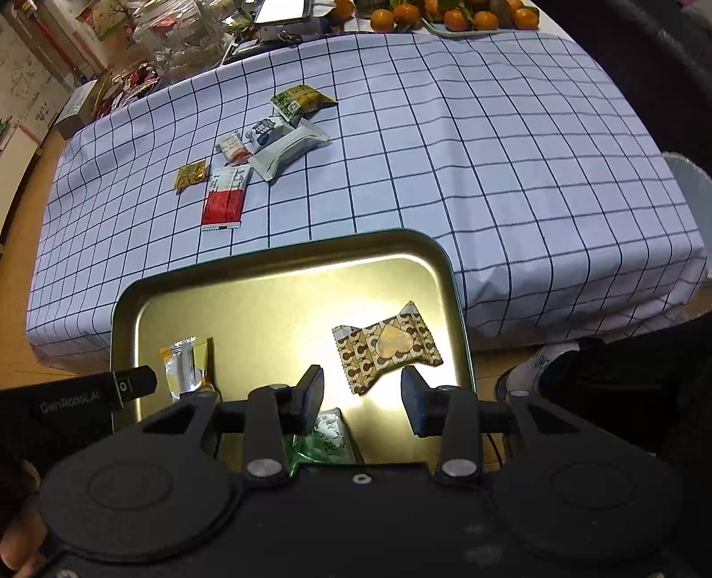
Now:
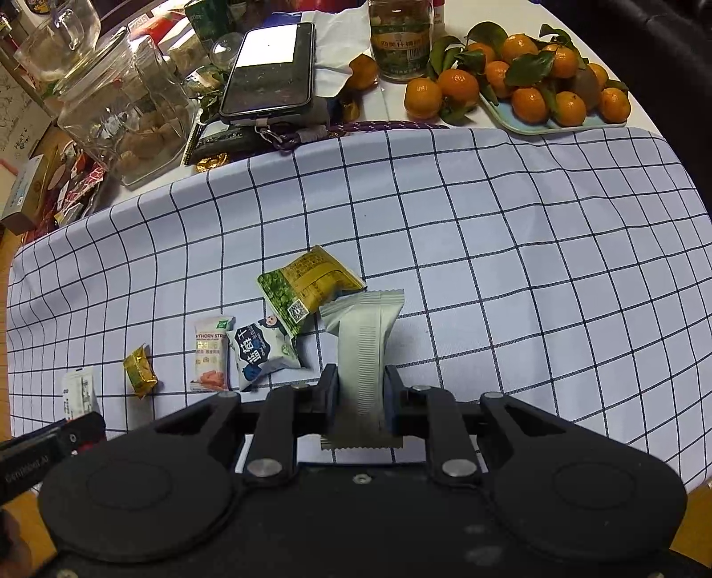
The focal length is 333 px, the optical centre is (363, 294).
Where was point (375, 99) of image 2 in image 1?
[352, 24]
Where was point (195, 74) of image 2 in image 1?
[229, 19]
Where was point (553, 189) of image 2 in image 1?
[467, 60]
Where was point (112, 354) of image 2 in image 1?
[152, 176]
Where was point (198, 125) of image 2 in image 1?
[232, 46]
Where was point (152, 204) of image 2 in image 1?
[201, 80]
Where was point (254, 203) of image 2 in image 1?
[270, 76]
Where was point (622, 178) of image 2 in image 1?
[527, 58]
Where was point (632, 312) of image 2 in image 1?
[529, 116]
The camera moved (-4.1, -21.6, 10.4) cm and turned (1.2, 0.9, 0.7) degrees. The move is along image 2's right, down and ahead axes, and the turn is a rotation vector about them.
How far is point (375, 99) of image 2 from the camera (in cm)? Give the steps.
Match in image 1: (352, 24)
Lens distortion: too large to triangulate
Depth by eye ≈ 29.5 cm
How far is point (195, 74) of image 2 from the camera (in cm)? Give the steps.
Match in image 1: (229, 19)
Lens distortion: too large to triangulate
Depth by eye ≈ 33.4 cm
